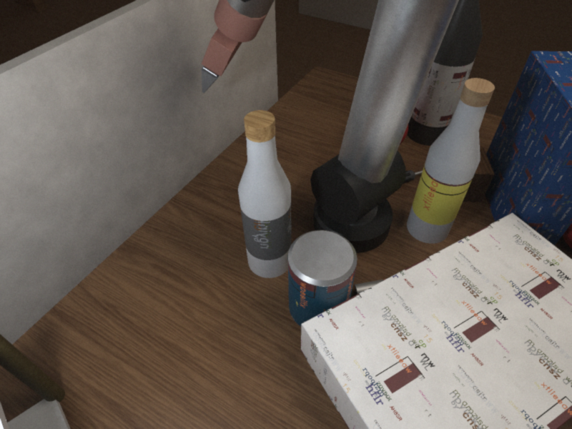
### Seen from the camera, which is farther off, point (x=470, y=377) or the bottle @ (x=450, y=166)? Reply in plain English.
Looks like the bottle @ (x=450, y=166).

### distance camera the can @ (x=319, y=273)
Reply in plain English.
The camera is 42.4 cm from the can @ (x=319, y=273).

### Give me the depth of point (x=414, y=294). Reply in plain English.
45.6 cm, roughly.

